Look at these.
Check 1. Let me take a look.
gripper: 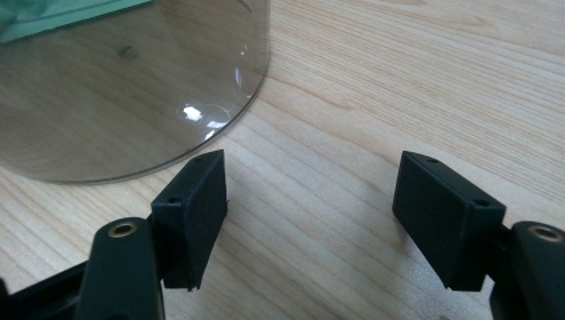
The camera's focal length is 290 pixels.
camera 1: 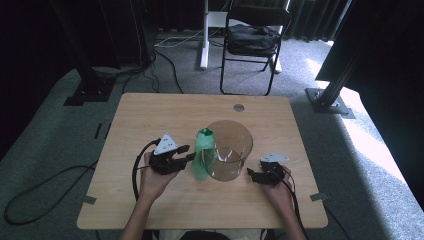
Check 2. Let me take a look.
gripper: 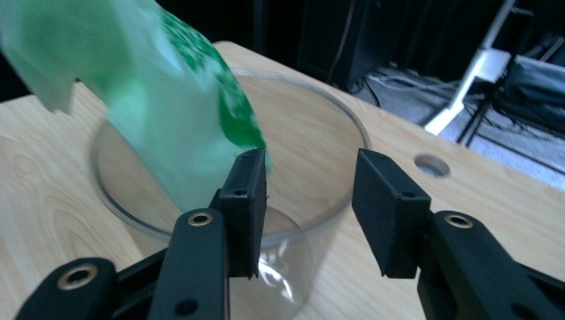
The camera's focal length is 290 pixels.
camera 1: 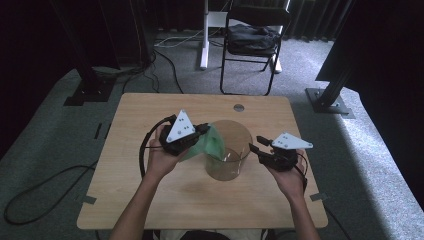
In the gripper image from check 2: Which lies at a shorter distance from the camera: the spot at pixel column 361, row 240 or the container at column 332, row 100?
the container at column 332, row 100
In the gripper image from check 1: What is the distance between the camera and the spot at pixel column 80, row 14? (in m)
approx. 0.163 meters
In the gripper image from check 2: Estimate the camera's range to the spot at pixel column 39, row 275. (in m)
approx. 0.259 meters
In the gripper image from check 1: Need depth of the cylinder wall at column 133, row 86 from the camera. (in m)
approx. 0.135 meters
